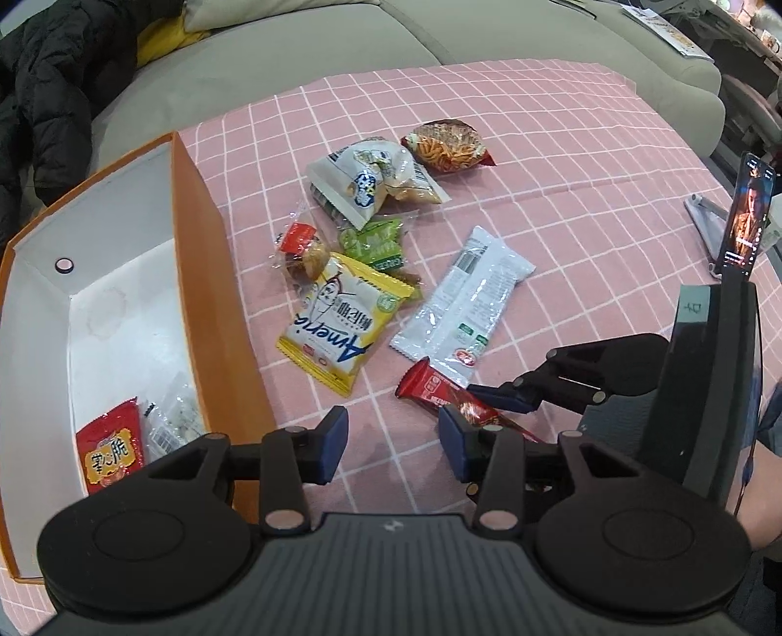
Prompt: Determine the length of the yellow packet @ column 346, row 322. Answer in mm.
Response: 88mm

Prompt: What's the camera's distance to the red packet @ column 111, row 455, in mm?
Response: 206mm

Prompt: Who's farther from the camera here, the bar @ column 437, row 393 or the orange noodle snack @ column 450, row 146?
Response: the orange noodle snack

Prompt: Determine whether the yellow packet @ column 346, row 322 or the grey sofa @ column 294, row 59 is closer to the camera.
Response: the yellow packet

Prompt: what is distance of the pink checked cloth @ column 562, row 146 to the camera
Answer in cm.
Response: 37.5cm

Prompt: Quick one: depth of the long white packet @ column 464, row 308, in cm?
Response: 27.4cm

